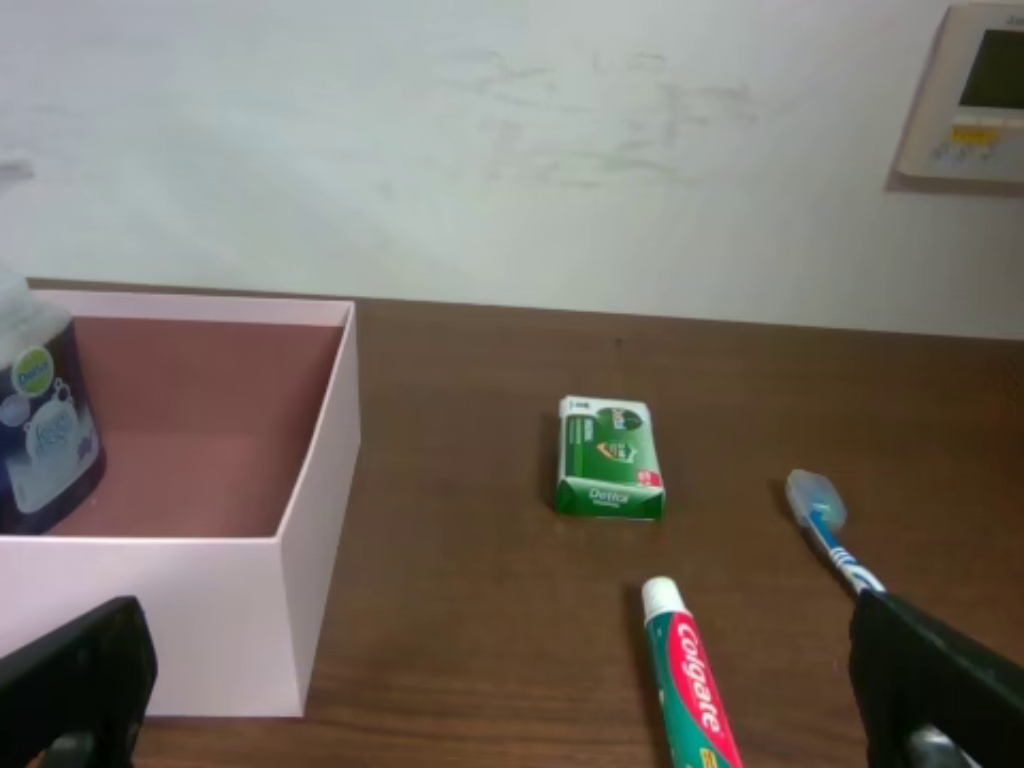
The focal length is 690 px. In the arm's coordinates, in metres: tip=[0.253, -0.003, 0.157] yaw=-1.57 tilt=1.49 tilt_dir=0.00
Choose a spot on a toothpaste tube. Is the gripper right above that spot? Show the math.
Toothpaste tube: at (692, 705)
Where the gripper would land: below the picture
Gap right in the picture ~ 0.086 m
Gap up in the picture ~ 0.102 m
Picture right, in the arm's axes = (cos(yaw), sin(yaw)) = (cos(-1.57), sin(-1.57)) = (0.001, -1.000)
Picture up, in the arm's axes = (-sin(yaw), cos(yaw)) = (1.000, 0.001)
Move = gap right * picture right + gap up * picture up = 0.086 * (0.001, -1.000) + 0.102 * (1.000, 0.001) = (0.102, -0.086) m
Target = tip + move = (0.253, -0.003) + (0.102, -0.086) = (0.355, -0.089) m
Distance to move = sqrt(0.102**2 + (-0.086)**2) = 0.133 m
Lined up (within 0.02 m)? 0.133 >= 0.02, so no
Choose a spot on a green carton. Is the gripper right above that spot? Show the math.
Green carton: at (606, 451)
Where the gripper would land: below the picture
Gap right in the picture ~ 0.074 m
Gap up in the picture ~ 0.254 m
Picture right, in the arm's axes = (cos(yaw), sin(yaw)) = (cos(-1.57), sin(-1.57)) = (0.001, -1.000)
Picture up, in the arm's axes = (-sin(yaw), cos(yaw)) = (1.000, 0.001)
Move = gap right * picture right + gap up * picture up = 0.074 * (0.001, -1.000) + 0.254 * (1.000, 0.001) = (0.254, -0.074) m
Target = tip + move = (0.253, -0.003) + (0.254, -0.074) = (0.507, -0.077) m
Distance to move = sqrt(0.254**2 + (-0.074)**2) = 0.265 m
Lined up (within 0.02 m)? 0.265 >= 0.02, so no
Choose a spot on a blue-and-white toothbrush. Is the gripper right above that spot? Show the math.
Blue-and-white toothbrush: at (816, 502)
Where the gripper would land: below the picture
Gap right in the picture ~ 0.191 m
Gap up in the picture ~ 0.237 m
Picture right, in the arm's axes = (cos(yaw), sin(yaw)) = (cos(-1.57), sin(-1.57)) = (0.001, -1.000)
Picture up, in the arm's axes = (-sin(yaw), cos(yaw)) = (1.000, 0.001)
Move = gap right * picture right + gap up * picture up = 0.191 * (0.001, -1.000) + 0.237 * (1.000, 0.001) = (0.237, -0.191) m
Target = tip + move = (0.253, -0.003) + (0.237, -0.191) = (0.490, -0.194) m
Distance to move = sqrt(0.237**2 + (-0.191)**2) = 0.304 m
Lined up (within 0.02 m)? 0.304 >= 0.02, so no
